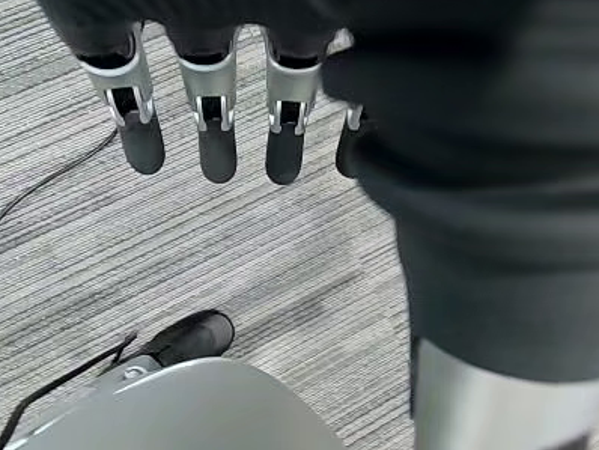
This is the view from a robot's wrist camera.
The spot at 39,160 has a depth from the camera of 58.4 centimeters.
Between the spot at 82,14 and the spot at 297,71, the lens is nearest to the spot at 82,14.
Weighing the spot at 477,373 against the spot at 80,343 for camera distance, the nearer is the spot at 477,373.
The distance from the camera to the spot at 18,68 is 59.1 centimeters.
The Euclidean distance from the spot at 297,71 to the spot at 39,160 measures 53.7 centimeters.
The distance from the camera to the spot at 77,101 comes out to 60.0 centimeters.
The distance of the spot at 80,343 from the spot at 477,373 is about 57.3 centimeters.
